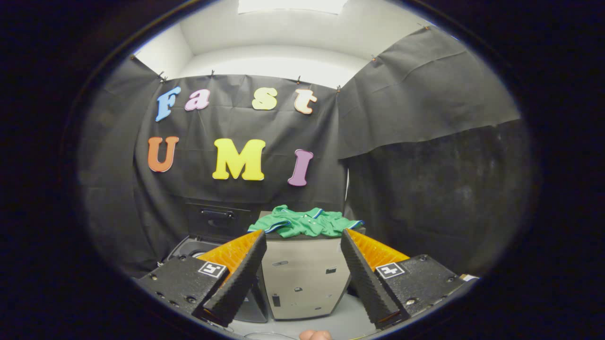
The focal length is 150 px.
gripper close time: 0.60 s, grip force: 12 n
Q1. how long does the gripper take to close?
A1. 0.60 s

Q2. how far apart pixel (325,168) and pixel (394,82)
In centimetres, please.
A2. Just about 82.1cm.

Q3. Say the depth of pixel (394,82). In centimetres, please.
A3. Pixel (394,82) sits about 56.1cm away.

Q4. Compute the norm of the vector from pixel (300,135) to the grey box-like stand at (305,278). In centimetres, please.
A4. About 99.3cm.

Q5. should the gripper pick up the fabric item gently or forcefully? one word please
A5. gently

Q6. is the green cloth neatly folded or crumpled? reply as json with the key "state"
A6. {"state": "crumpled"}

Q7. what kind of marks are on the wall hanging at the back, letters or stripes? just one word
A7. letters

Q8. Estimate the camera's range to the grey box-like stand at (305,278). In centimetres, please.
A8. Looks like 41.9cm.

